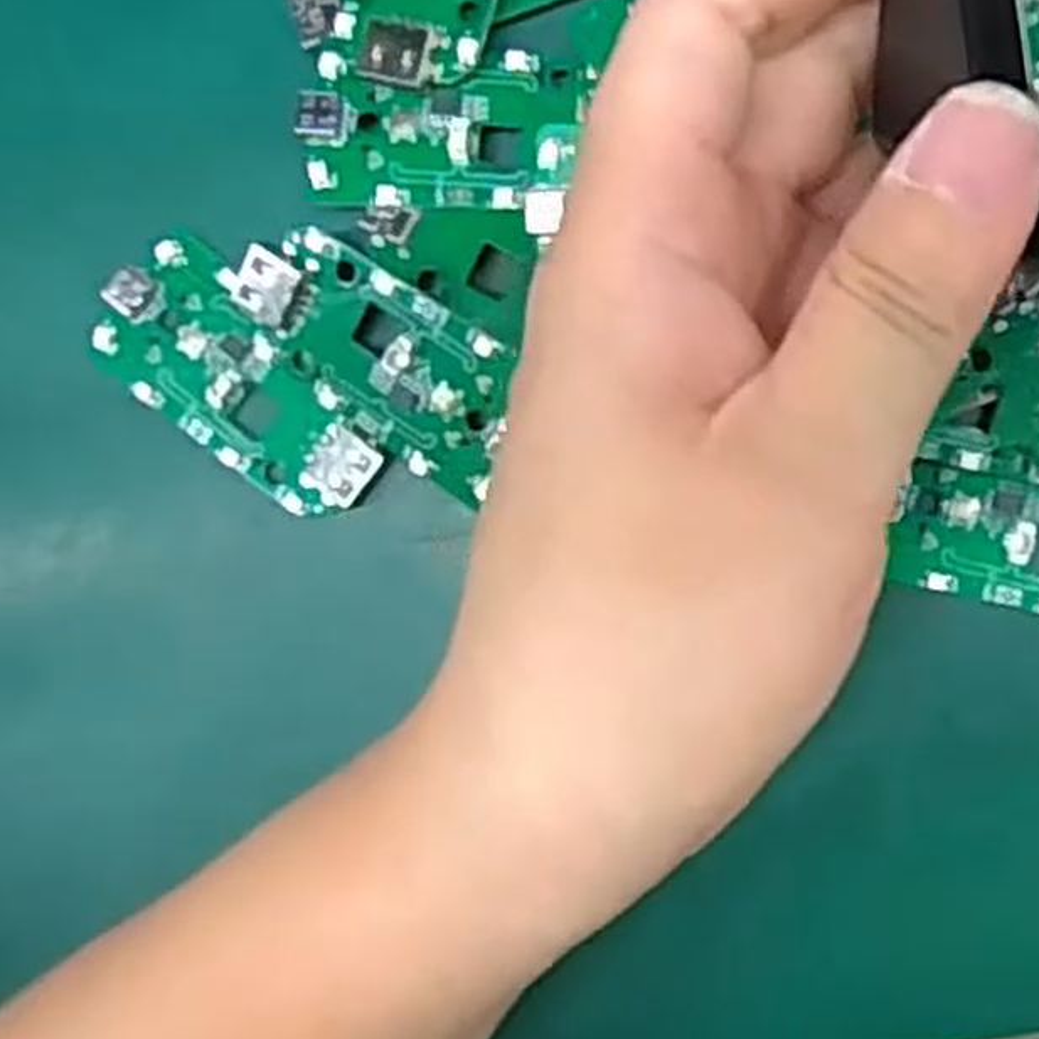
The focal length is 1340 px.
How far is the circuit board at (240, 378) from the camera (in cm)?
26.3
